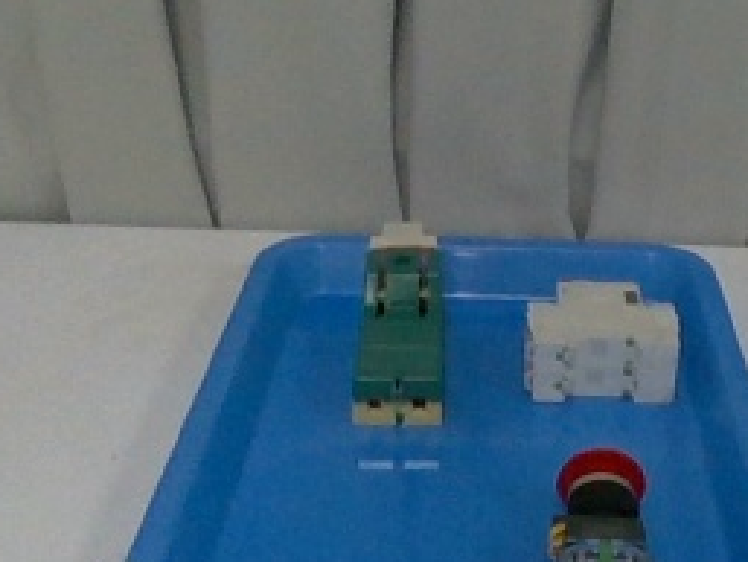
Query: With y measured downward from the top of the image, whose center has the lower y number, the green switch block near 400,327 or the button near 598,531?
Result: The green switch block
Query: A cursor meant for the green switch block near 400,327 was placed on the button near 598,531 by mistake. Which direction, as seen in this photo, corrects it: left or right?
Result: Left
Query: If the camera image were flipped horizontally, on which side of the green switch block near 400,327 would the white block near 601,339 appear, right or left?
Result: Left
